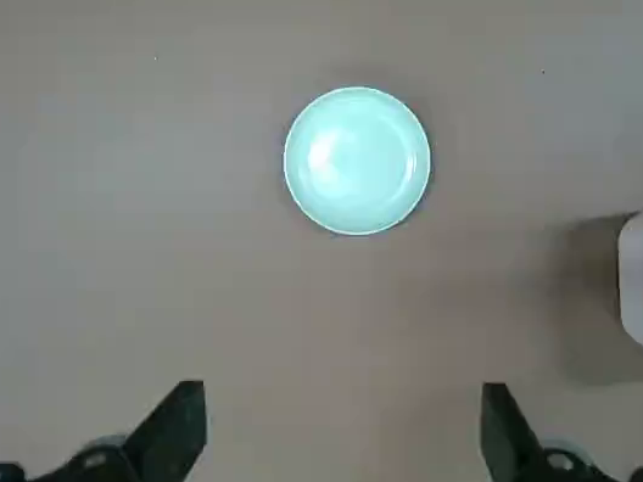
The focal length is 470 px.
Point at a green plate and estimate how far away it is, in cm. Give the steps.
Pixel: (357, 160)
Edges: (284, 161), (430, 161)
Apparent size = 430 - 284 = 146 px
Physical size ~ 20.0 cm
Depth = focal length * physical size / apparent size = 470 * 20.0 / 146 = 64.4 cm
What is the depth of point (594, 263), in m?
0.693
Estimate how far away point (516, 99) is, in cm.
66.2
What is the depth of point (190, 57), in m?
0.645
